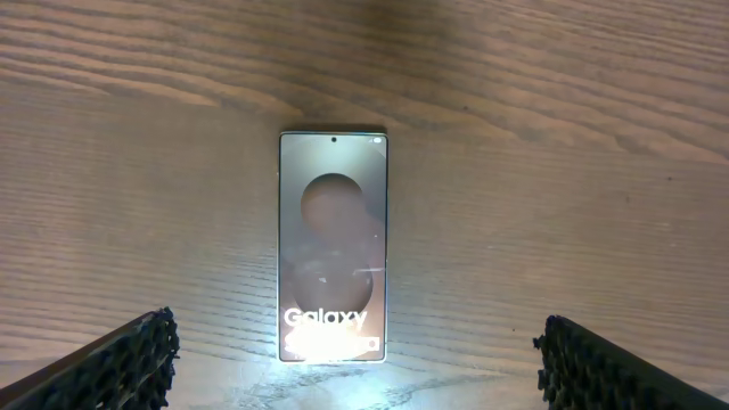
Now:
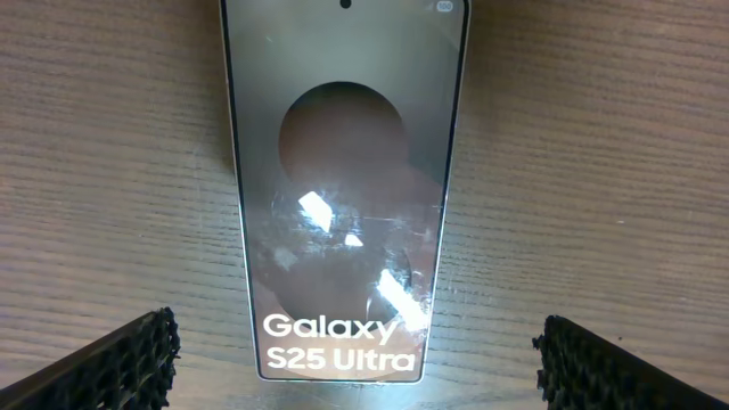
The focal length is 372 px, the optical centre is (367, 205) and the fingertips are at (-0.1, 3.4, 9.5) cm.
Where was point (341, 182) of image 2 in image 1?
[331, 224]
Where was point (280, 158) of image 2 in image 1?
[301, 212]
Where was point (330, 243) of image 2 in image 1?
[326, 261]
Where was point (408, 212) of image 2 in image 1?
[368, 241]
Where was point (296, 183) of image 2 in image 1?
[309, 226]
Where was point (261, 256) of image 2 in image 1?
[286, 269]
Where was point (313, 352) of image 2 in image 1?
[314, 337]
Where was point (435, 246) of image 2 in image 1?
[385, 262]
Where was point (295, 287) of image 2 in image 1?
[306, 290]
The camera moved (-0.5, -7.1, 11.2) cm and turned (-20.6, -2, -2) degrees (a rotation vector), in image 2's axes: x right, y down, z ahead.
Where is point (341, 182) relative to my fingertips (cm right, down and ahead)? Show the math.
Same point in image 1: (331, 224)
Lens distortion: small
With the camera's turn undone = (331, 224) rotated by (20.6, 2, 2) degrees = (345, 85)
Shift in y = 85 - 182 = -97 px
Pixels from centre = 85 - 205 = -120 px
Depth = (focal length * move down - pixels from centre * move ahead) / shift = (372 * (-7.1) - (-120) * 11.2) / (-97) = (-2641.2 - (-1344)) / (-97) = -1297.2 / (-97) = 13.4 cm
Right of the camera = (x - centre x) * depth / focal length = (341 - 367) * 13.4 / 372 = -0.9 cm
Down from the camera = (y - centre y) * depth / focal length = (182 - 205) * 13.4 / 372 = -0.8 cm
From the fingertips = (right, down, depth) - fingertips = (-0.9, -0.8, 13.4) - (-0.1, 3.4, 9.5) = (-0.8, -4.2, 3.9) cm
Between the fingers? no
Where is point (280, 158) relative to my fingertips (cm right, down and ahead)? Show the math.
Same point in image 1: (301, 212)
Lens distortion: small
With the camera's turn undone = (301, 212) rotated by (20.6, 2, 2) degrees = (313, 71)
Shift in y = 71 - 158 = -87 px
Pixels from centre = 71 - 205 = -134 px
Depth = (focal length * move down - pixels from centre * move ahead) / shift = (372 * (-7.1) - (-134) * 11.2) / (-87) = (-2641.2 - (-1500.8)) / (-87) = -1140.4 / (-87) = 13.1 cm
Right of the camera = (x - centre x) * depth / focal length = (280 - 367) * 13.1 / 372 = -3.1 cm
Down from the camera = (y - centre y) * depth / focal length = (158 - 205) * 13.1 / 372 = -1.7 cm
From the fingertips = (right, down, depth) - fingertips = (-3.1, -1.7, 13.1) - (-0.1, 3.4, 9.5) = (-3.0, -5.1, 3.6) cm
Between the fingers? no
